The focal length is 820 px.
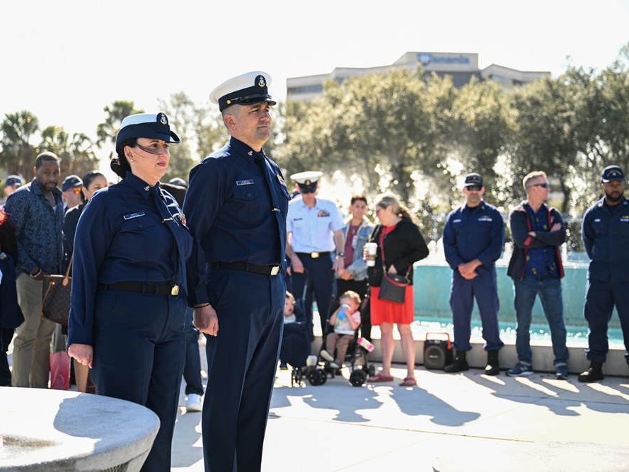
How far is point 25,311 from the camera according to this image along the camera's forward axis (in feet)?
24.8

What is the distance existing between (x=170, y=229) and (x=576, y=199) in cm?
4239

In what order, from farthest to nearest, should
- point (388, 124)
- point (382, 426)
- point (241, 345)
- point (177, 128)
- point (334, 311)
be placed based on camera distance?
point (177, 128)
point (388, 124)
point (334, 311)
point (382, 426)
point (241, 345)

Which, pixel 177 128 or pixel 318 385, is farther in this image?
pixel 177 128

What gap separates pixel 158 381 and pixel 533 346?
20.3 feet

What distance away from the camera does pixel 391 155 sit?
45.1 m

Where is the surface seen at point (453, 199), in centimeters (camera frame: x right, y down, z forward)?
(782, -204, 4616)

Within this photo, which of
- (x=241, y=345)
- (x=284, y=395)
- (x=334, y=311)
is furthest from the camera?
(x=334, y=311)

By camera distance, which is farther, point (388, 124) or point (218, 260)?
point (388, 124)

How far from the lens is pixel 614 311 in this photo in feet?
50.6

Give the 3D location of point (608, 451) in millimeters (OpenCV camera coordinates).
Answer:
(1193, 877, 3330)

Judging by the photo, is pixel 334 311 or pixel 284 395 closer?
pixel 284 395

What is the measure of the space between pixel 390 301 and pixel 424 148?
37.4m

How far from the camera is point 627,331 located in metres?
8.40

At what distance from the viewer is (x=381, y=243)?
8.93 meters

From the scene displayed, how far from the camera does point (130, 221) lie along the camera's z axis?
3795mm

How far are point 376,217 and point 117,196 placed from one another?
5.51 meters

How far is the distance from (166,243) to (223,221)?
44cm

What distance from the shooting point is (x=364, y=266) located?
9.88 m

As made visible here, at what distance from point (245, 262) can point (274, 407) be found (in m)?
3.50

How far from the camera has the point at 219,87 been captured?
431 centimetres

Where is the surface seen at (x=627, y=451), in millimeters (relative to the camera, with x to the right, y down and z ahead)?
(1275, 878, 3332)

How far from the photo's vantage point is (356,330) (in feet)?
29.3
